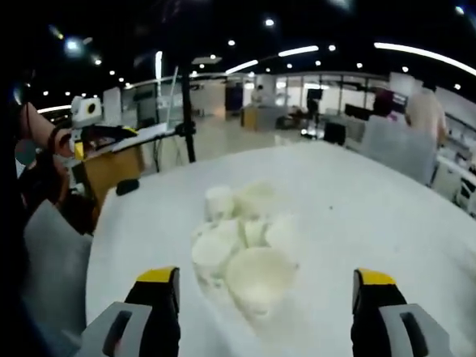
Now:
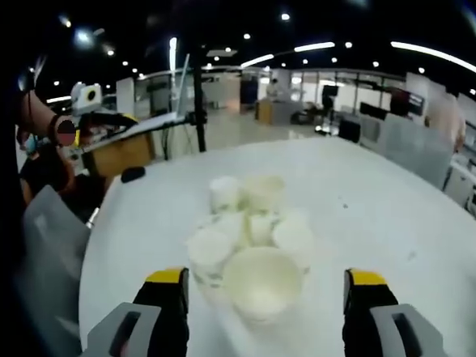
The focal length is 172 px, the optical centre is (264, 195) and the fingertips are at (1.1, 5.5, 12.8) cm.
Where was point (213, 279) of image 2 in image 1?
[216, 279]
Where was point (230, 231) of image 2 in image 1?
[227, 236]
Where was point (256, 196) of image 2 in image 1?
[248, 202]
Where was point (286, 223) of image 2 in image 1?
[277, 225]
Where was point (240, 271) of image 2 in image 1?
[240, 270]
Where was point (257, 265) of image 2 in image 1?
[254, 263]
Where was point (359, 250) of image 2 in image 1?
[347, 247]
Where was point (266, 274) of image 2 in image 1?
[262, 271]
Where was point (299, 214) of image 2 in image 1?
[289, 217]
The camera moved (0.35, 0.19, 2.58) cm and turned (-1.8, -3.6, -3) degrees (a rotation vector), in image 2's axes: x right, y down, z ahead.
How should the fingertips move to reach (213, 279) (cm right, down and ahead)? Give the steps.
Match in image 1: (216, 279)
Lens distortion: significant, but it mostly cancels in the depth
Without the rotation = (216, 279) rotated by (1.8, 3.6, 3) degrees = (224, 269)
Disparity in x = 224 - 213 = 11 px
Pixels from centre = 224 - 264 = -40 px
Depth = (focal length × move right - pixels from centre × move ahead) / disparity = (172 × 0.35 - (-40) × 2.58) / 11 = (60.2 - (-103.2)) / 11 = 163.4 / 11 = 14.9 cm
Right of the camera ≈ -5.0 cm
Down from the camera ≈ 8.3 cm
From the fingertips = (right, down, depth) - fingertips = (-5.0, 8.3, 14.9) - (1.1, 5.5, 12.8) = (-6.1, 2.8, 2.1) cm
Between the fingers? no
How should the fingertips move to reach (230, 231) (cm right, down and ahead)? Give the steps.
Match in image 1: (227, 236)
Lens distortion: small
Without the rotation = (227, 236) rotated by (1.8, 3.6, 3) degrees = (236, 228)
Disparity in x = 236 - 230 = 6 px, too small to triangulate
Depth ≈ 21.2 cm
Right of the camera ≈ -4.4 cm
Down from the camera ≈ 4.6 cm
From the fingertips = (right, down, depth) - fingertips = (-4.4, 4.6, 21.2) - (1.1, 5.5, 12.8) = (-5.5, -0.9, 8.4) cm
Between the fingers? no
